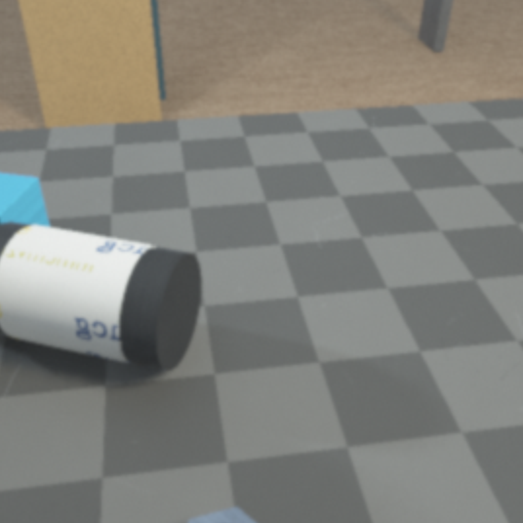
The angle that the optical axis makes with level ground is 36 degrees.
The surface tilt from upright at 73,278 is 54 degrees.
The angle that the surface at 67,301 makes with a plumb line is 32 degrees.
